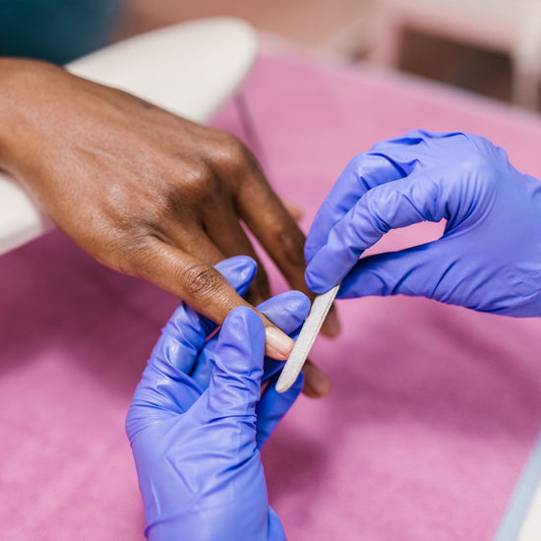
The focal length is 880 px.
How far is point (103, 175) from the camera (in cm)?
41.3
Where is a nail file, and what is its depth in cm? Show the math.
Pixel: (306, 338)
Edges: (279, 391), (335, 285)
Span in the image = sqrt((335 - 279)^2 + (391 - 285)^2) = 120 px
Real span ≈ 5.2 cm
Depth = focal length * real span / span in the image = 880 * 5.2 / 120 = 38.1 cm
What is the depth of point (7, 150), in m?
0.43
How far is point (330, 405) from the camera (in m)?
0.44
